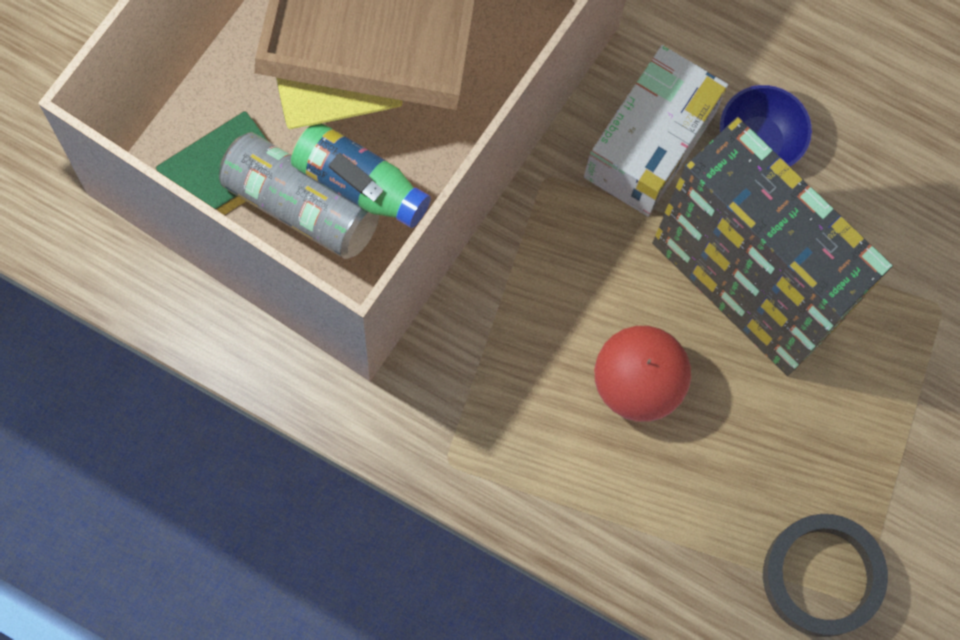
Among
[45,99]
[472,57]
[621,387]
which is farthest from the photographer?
[472,57]

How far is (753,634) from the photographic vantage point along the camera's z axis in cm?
152.8

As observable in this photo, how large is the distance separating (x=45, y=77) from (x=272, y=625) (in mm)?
759

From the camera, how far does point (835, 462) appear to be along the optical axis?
1.567 meters

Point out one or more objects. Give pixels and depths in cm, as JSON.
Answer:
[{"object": "plug", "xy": [355, 177], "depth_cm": 146.1}]

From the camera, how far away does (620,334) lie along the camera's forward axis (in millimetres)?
1530

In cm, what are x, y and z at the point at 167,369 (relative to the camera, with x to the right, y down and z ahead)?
(-27.1, 4.3, 158.2)

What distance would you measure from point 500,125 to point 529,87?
0.139 feet

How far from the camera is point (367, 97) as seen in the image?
1.482m

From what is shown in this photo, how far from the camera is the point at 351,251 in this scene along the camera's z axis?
151.7 cm

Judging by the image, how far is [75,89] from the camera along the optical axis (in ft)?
4.672

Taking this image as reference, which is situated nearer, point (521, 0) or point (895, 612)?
point (895, 612)

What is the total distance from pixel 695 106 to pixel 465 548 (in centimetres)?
75.5

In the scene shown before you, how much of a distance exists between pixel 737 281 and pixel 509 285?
207 mm

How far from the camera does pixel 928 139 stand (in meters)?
1.646

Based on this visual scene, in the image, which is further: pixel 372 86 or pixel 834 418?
pixel 834 418

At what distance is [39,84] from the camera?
1629 mm

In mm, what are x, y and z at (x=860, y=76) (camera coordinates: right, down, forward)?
(346, -221, 1659)
